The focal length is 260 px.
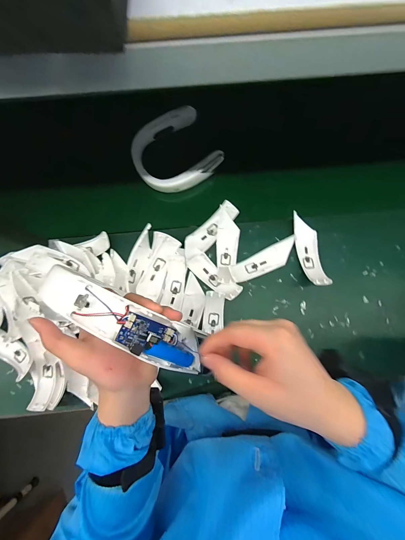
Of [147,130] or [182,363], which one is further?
[147,130]

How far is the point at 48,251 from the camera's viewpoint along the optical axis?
1.881 ft

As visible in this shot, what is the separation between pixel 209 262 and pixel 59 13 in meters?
0.485

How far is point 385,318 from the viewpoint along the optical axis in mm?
614

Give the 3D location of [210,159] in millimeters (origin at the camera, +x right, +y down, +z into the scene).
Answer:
(18, -269, 636)

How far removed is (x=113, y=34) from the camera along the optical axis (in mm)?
187

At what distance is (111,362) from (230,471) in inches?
5.93

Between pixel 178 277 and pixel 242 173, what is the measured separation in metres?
0.445

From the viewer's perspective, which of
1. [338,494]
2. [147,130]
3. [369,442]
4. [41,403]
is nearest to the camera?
[369,442]

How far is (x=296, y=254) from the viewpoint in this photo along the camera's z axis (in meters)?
0.639

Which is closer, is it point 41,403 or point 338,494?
point 338,494

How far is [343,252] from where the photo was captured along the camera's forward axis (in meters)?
0.639

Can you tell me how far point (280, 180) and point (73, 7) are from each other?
744mm

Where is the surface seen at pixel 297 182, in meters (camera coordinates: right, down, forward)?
(0.296, -0.273, 0.817)

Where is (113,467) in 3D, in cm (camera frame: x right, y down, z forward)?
(-8.2, 18.2, 24.1)

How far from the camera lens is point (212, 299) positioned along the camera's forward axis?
0.587m

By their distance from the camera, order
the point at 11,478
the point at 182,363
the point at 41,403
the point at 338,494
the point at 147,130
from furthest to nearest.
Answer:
the point at 11,478, the point at 147,130, the point at 41,403, the point at 182,363, the point at 338,494

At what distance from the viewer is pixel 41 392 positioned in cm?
55.0

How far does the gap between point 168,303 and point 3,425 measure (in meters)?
1.417

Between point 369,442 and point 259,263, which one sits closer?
point 369,442

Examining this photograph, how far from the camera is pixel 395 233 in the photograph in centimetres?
66.8

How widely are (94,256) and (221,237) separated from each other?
30.0 centimetres

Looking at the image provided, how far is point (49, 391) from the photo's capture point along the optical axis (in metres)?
0.550
